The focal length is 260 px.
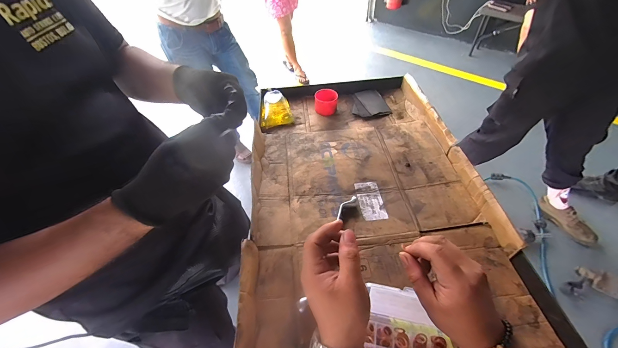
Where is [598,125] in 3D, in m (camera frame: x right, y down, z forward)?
(1.090, -0.182, 0.993)

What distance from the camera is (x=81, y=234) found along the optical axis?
0.294 metres

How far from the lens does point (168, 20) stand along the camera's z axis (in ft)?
3.623

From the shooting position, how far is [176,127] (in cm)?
54.9

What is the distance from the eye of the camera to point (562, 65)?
0.837 meters

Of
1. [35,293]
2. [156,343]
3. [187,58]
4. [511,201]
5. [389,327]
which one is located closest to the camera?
[35,293]

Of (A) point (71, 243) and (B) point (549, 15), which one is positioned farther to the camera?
(B) point (549, 15)

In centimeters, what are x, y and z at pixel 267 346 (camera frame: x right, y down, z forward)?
(-6.2, 25.9, 39.8)

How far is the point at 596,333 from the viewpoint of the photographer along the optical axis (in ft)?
3.526

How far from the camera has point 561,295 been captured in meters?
1.135

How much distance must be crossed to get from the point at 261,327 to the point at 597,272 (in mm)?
1527

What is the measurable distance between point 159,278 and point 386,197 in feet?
1.530

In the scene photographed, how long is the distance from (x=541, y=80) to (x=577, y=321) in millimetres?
1018

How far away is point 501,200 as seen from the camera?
1.536 m

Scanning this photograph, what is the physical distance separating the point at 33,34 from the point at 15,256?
0.265 meters

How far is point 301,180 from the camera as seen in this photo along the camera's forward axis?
0.611 metres

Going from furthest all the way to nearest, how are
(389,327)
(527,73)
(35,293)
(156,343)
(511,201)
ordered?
1. (511,201)
2. (527,73)
3. (156,343)
4. (389,327)
5. (35,293)

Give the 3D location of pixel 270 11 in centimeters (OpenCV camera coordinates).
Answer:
(-30.6, -130.0, 211.9)

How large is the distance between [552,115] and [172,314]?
1383 mm

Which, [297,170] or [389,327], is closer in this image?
[389,327]

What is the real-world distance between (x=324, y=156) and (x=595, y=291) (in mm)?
1391

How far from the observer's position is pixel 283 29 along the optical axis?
7.329ft

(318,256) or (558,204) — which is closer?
(318,256)
